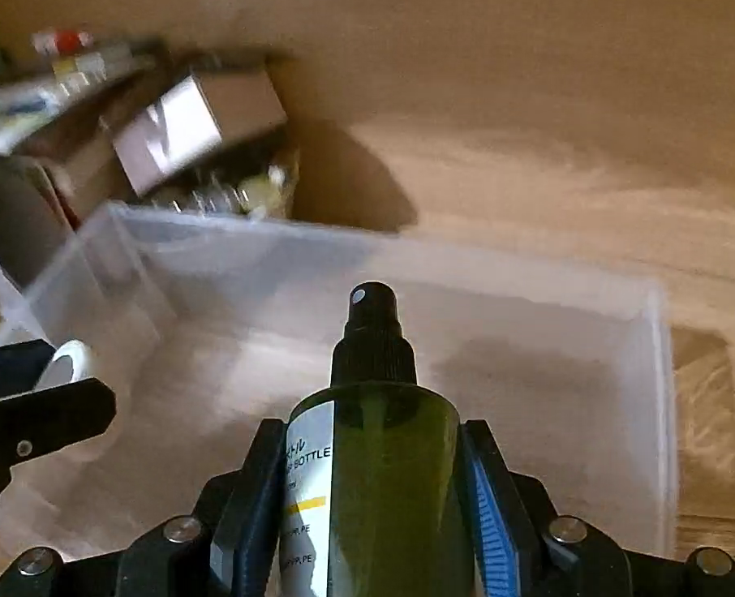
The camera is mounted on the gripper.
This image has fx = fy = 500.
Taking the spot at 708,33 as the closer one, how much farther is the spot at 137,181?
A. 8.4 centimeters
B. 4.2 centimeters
A.
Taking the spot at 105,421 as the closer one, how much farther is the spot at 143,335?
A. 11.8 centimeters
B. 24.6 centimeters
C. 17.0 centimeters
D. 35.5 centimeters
A.
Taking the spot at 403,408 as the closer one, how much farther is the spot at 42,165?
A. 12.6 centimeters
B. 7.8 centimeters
A.
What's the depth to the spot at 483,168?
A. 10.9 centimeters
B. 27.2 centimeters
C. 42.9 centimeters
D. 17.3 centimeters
B.
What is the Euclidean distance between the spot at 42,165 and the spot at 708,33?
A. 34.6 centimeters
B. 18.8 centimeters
A.
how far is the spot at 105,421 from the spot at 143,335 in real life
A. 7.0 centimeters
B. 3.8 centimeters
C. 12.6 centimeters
C.
